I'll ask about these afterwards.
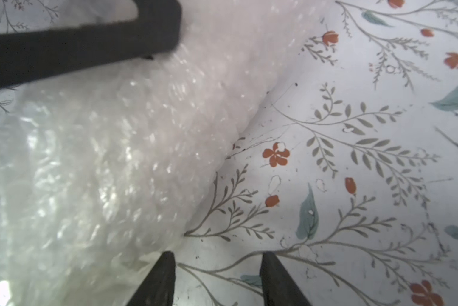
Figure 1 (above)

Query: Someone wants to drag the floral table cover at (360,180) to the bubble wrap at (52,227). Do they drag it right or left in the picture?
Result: left
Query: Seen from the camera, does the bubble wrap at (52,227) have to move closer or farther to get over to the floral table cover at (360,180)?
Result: farther
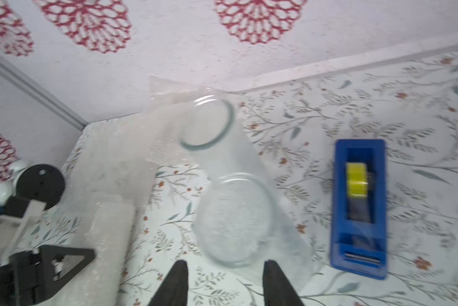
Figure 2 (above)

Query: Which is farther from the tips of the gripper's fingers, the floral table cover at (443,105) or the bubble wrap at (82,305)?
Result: the floral table cover
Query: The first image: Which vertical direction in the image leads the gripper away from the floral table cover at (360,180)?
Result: down
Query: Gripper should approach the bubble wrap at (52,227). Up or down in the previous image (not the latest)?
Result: up
